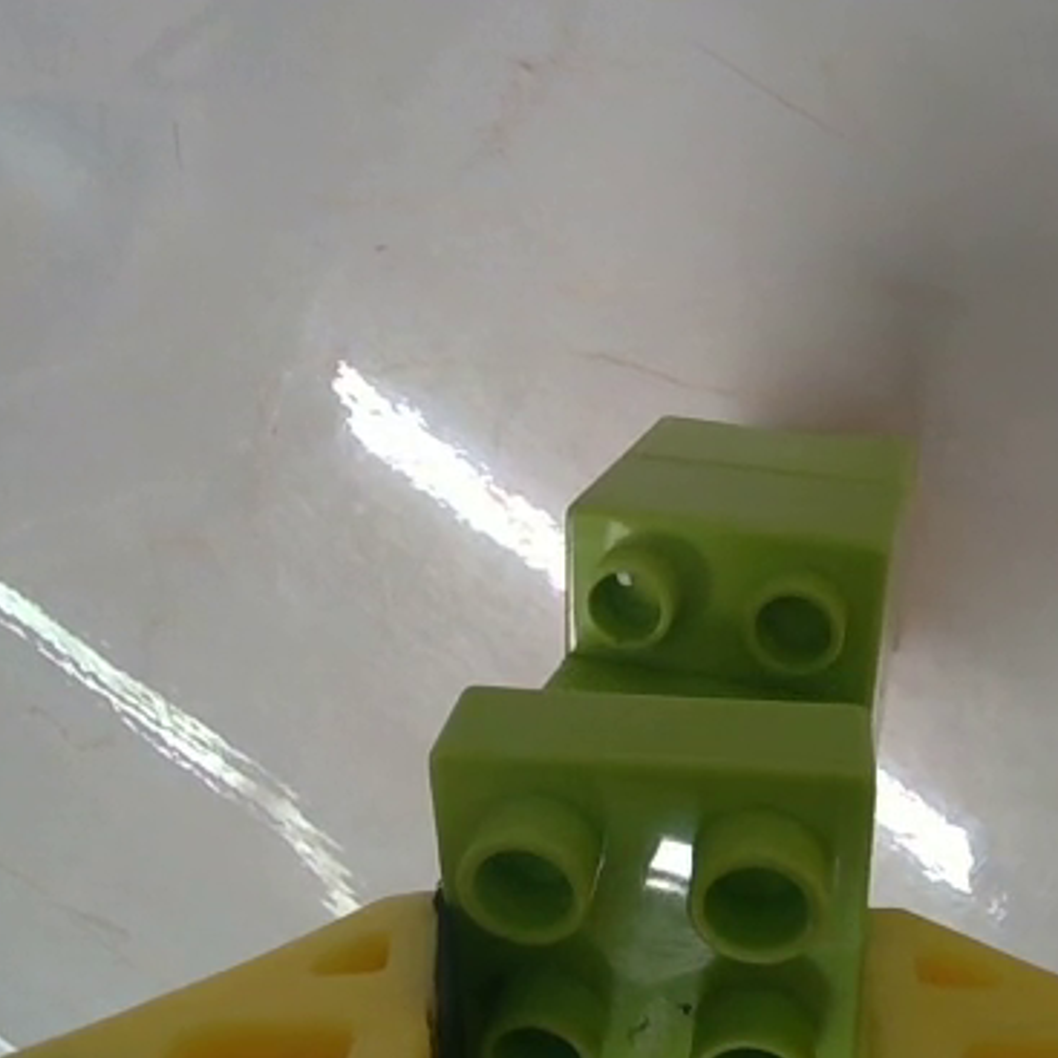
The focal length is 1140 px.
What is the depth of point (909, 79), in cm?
15.8
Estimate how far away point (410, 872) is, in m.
0.236
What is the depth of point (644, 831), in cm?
8.2
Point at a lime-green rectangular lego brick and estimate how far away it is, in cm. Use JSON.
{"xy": [860, 456], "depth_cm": 14.1}
